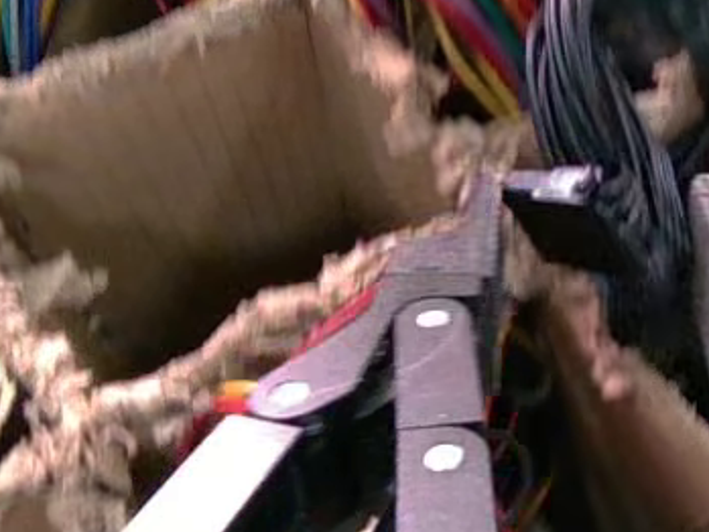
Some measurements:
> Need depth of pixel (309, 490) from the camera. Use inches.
Roughly 3.7 in.
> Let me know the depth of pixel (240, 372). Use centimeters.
Roughly 17.8 cm.
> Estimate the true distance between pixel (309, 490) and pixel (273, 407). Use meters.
Roughly 0.009 m.
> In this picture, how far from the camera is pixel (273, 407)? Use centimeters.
Roughly 9.7 cm.
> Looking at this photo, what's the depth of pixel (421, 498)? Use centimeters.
Roughly 8.1 cm.
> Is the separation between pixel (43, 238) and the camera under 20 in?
Yep.
